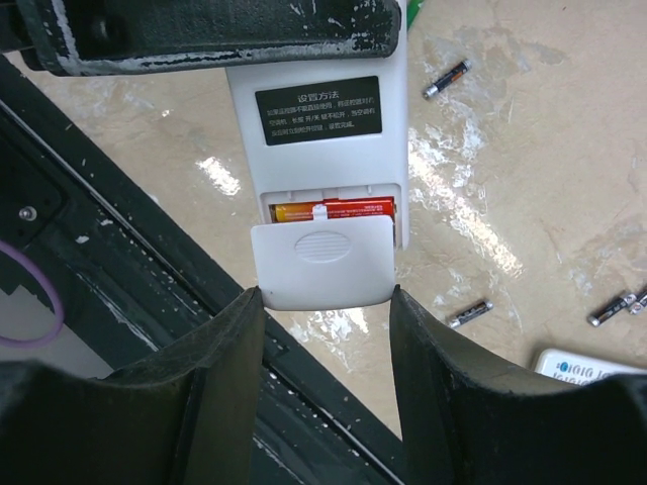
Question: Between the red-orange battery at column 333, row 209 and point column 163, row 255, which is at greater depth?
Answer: point column 163, row 255

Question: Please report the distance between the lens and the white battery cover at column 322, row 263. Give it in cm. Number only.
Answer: 13.9

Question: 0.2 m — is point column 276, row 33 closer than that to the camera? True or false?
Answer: True.

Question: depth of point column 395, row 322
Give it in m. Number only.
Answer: 0.126

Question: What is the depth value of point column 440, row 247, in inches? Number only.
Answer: 14.0

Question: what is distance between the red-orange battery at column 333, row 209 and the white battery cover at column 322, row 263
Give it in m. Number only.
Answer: 0.019

